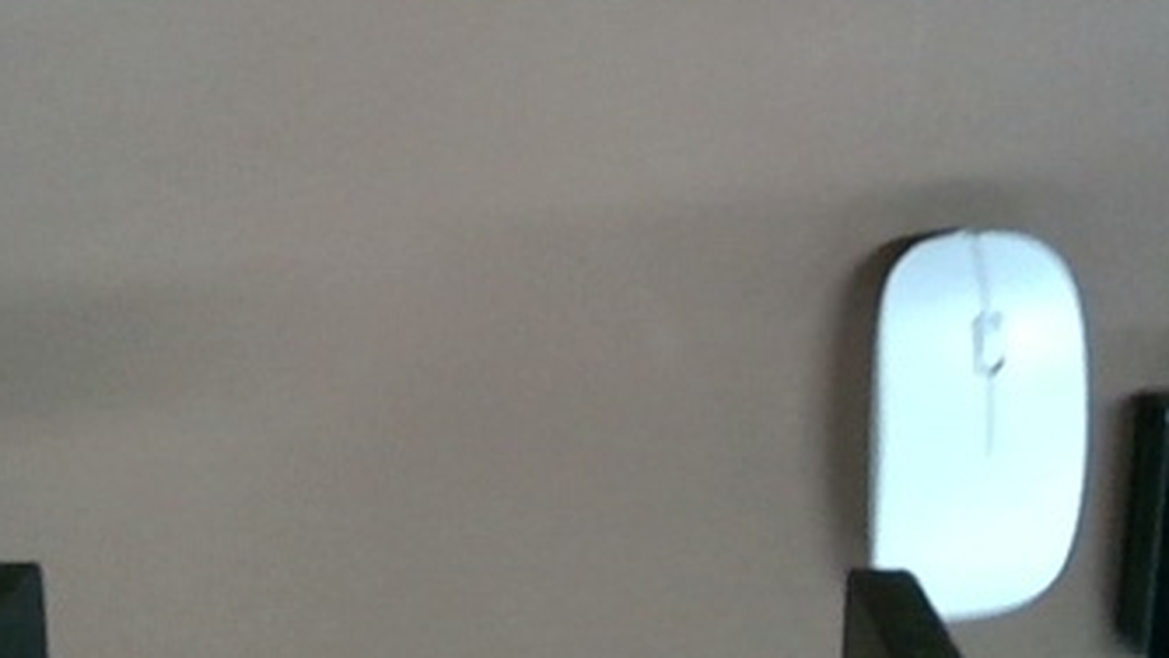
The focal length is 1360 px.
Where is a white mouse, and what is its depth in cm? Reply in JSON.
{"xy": [981, 327], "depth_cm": 36.1}
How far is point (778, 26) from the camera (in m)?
0.363
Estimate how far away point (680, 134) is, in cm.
36.6
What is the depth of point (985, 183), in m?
0.377
